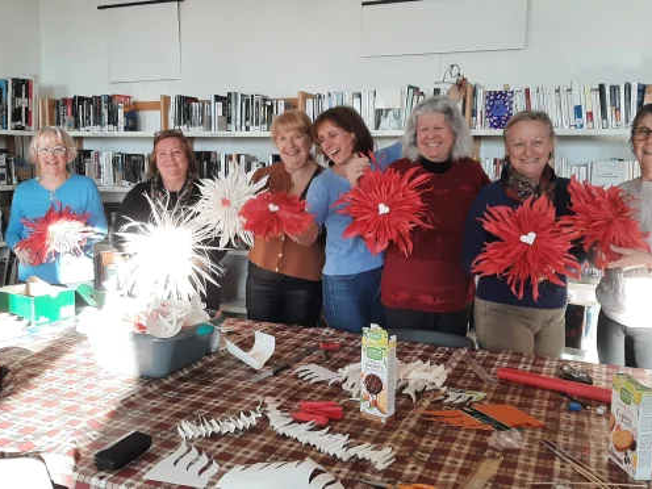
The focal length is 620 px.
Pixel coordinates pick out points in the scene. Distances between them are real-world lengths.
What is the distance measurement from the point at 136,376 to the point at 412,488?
94 centimetres

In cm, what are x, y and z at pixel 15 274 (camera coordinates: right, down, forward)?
(-242, 23, 473)

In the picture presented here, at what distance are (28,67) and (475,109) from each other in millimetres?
3830

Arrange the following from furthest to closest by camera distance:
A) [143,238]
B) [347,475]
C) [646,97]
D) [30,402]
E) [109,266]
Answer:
1. [646,97]
2. [109,266]
3. [143,238]
4. [30,402]
5. [347,475]

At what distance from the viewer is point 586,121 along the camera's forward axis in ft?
12.0

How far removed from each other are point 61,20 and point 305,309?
13.2 ft

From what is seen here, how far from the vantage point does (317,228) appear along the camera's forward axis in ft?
8.39

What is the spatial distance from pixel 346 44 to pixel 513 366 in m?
3.14

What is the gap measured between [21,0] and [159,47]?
1.35 metres

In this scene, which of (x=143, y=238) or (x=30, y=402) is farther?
(x=143, y=238)

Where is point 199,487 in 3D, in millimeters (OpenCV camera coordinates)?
(-250, 478, 1216)

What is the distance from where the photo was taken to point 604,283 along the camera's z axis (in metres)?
2.48

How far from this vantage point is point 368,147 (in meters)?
2.71

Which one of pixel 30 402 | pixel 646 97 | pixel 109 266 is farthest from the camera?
pixel 646 97

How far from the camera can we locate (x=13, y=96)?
4788mm

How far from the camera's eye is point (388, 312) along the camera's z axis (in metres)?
2.46

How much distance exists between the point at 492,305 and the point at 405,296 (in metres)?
0.33

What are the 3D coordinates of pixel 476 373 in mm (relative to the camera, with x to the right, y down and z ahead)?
(442, 381, 1854)

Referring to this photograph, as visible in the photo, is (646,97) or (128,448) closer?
(128,448)

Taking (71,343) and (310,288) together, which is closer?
(71,343)

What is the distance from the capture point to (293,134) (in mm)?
2703

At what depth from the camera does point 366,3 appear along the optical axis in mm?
4342

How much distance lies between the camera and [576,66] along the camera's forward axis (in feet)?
13.0
